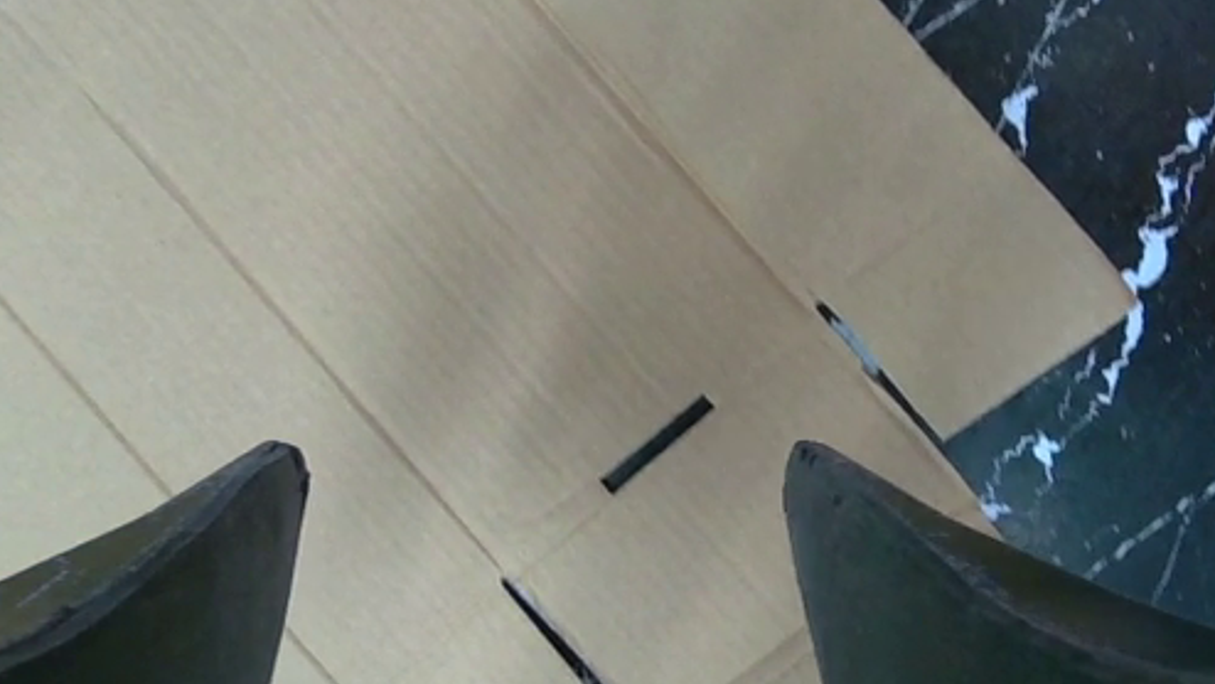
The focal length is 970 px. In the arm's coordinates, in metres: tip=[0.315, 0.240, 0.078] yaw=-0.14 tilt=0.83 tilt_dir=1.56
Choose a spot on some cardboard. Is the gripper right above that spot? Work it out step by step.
Cardboard: at (392, 139)
Where the gripper would land: (590, 419)
Error right in the picture ≈ -0.043 m
Error up in the picture ≈ 0.063 m
Picture right, in the arm's axes = (cos(yaw), sin(yaw)) = (cos(-0.14), sin(-0.14)) = (0.990, -0.140)
Picture up, in the arm's axes = (-sin(yaw), cos(yaw)) = (0.140, 0.990)
Move = error right · picture right + error up · picture up = -0.043 · (0.990, -0.140) + 0.063 · (0.140, 0.990) = (-0.034, 0.068) m
New position = tip + move = (0.315, 0.240) + (-0.034, 0.068) = (0.281, 0.308) m
Length of the move = √((-0.034)² + 0.068²) = 0.076 m
Lined up (within 0.02 m)? 0.076 ≥ 0.02, so no
